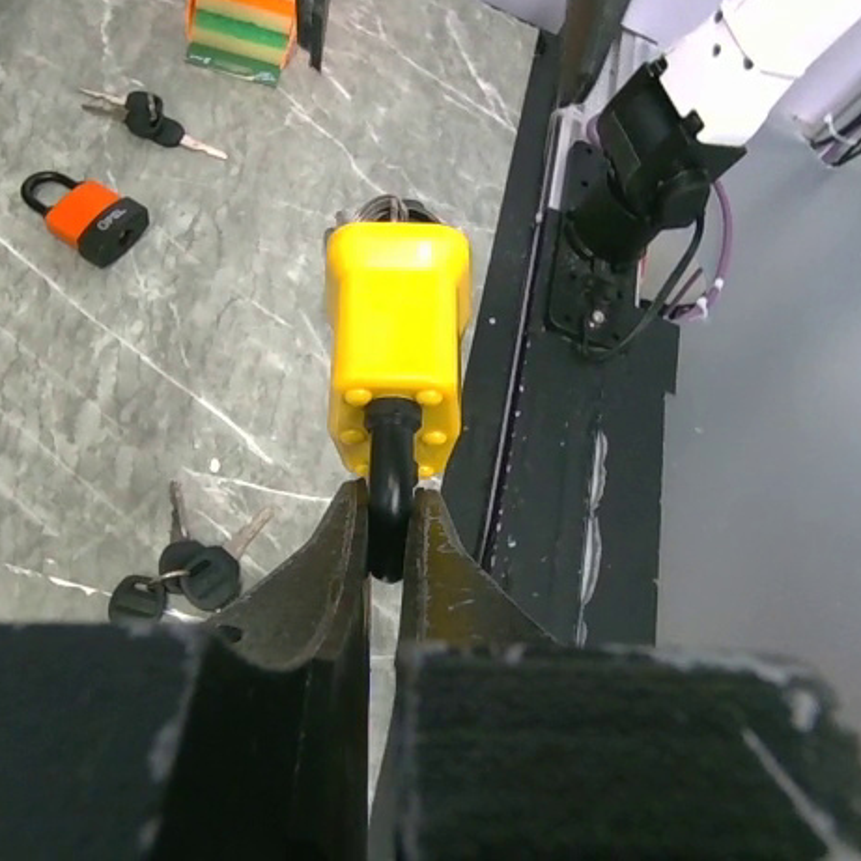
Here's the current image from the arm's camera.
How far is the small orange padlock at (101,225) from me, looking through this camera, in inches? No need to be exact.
It's 17 in away.
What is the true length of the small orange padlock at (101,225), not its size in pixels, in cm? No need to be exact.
7 cm end to end.
